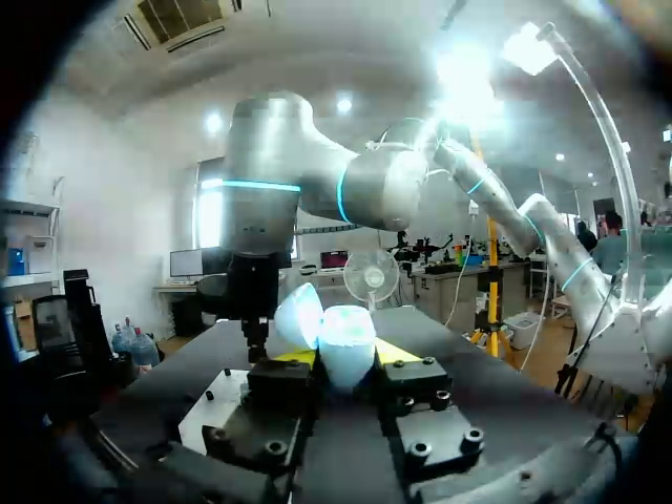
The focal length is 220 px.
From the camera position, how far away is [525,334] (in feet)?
3.808

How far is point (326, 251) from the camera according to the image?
2.764 meters

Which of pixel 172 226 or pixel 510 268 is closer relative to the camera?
pixel 510 268

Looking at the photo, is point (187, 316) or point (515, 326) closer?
point (515, 326)

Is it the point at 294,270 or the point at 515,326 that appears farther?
the point at 294,270

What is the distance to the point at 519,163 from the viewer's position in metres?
2.627

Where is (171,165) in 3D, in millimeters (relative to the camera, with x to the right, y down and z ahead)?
(-2567, -1348, 2294)

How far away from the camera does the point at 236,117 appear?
0.608 ft

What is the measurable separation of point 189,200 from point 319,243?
207.5 cm

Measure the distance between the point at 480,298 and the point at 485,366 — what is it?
1.543m

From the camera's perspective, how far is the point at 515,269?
5.329 ft

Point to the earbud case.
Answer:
(338, 338)

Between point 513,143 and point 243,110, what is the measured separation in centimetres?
372.6

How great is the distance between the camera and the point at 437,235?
2804 mm

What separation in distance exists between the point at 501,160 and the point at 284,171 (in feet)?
12.598

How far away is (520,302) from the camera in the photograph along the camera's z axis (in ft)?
5.374

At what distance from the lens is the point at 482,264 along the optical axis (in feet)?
5.911

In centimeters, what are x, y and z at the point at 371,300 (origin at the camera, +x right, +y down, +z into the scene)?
(14.1, 24.6, 121.5)
